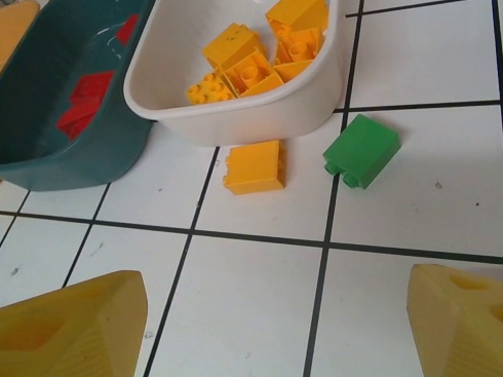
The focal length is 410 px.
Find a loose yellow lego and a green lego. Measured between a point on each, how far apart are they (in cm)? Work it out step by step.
Loose yellow lego: pixel (254, 166), depth ≈ 27.8 cm
Green lego: pixel (360, 149), depth ≈ 25.4 cm
Offset across the image ≈ 6.8 cm
Depth offset = 27.8 - 25.4 = 2.4 cm
Total distance = √(offset across the image² + depth offset²) = √(6.8² + 2.4²) = 7.2 cm
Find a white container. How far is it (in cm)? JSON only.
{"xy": [245, 121], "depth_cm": 26.6}
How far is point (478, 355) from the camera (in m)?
0.06
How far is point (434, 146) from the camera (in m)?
0.25
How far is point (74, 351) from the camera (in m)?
0.06
